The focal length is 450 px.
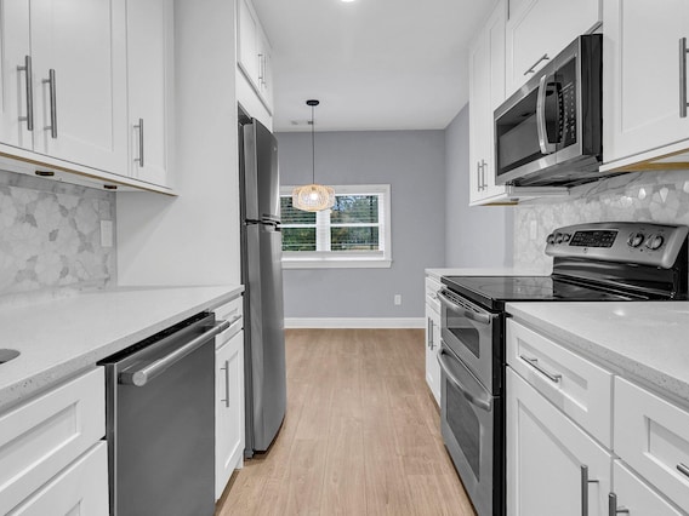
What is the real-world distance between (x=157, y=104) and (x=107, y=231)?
625 mm

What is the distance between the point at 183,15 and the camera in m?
2.13

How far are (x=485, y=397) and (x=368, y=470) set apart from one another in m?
0.89

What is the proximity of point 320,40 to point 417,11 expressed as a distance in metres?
0.69

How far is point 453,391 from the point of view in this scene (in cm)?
207

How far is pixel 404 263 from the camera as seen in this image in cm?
567

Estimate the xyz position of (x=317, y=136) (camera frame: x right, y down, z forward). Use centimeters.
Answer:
(-34, -151, 559)

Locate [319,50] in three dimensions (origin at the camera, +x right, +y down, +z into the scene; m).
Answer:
(-0.18, -1.47, 3.19)

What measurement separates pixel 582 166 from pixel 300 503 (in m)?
1.75

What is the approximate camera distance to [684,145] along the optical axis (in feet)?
3.71

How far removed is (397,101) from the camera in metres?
4.43

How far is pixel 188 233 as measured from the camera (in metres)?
2.17

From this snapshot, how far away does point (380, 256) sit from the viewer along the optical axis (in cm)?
572

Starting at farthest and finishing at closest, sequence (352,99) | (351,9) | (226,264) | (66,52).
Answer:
(352,99) → (351,9) → (226,264) → (66,52)

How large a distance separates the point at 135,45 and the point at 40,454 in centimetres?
157

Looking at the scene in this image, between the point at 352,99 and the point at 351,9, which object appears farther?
the point at 352,99

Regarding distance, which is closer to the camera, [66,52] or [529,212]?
[66,52]

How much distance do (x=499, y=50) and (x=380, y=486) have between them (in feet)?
7.53

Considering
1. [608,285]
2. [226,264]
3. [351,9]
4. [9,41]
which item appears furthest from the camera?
[351,9]

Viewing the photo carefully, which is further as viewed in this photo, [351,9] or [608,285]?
[351,9]

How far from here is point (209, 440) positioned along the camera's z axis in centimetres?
159

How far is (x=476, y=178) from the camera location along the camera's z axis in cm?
295

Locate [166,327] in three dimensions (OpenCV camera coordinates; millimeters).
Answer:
(-504, 198, 1278)
